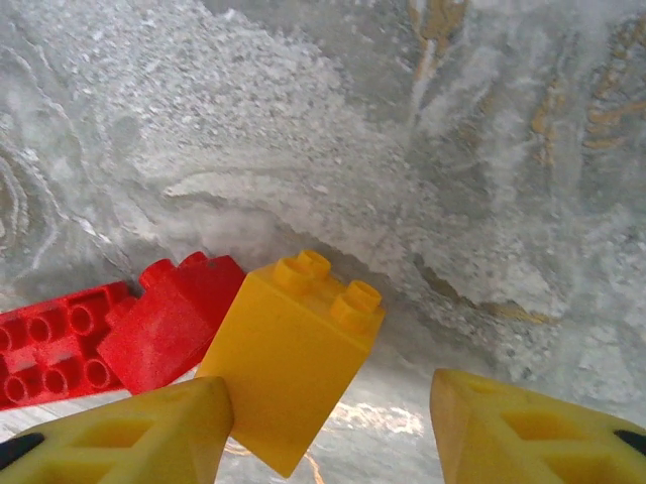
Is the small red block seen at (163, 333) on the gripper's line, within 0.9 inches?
No
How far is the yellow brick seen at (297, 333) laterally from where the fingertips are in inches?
Roughly 0.3 inches left.
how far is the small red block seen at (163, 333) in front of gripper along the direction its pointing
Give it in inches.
Looks like 0.4 inches.
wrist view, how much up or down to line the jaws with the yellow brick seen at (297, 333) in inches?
0.7 inches up in the wrist view.
